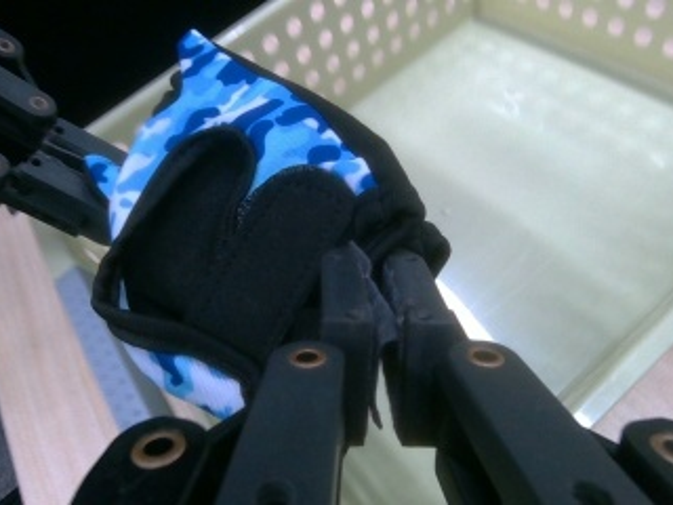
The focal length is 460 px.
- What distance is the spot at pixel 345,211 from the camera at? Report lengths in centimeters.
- 10 centimeters.
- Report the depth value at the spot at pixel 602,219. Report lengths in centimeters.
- 21 centimeters.
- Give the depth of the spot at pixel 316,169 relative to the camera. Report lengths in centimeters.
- 10 centimeters.
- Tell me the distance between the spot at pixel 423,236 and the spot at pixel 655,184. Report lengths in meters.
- 0.17 meters.
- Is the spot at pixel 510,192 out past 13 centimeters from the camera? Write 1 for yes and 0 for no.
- 1
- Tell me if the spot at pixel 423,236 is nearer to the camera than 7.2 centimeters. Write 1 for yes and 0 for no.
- 0
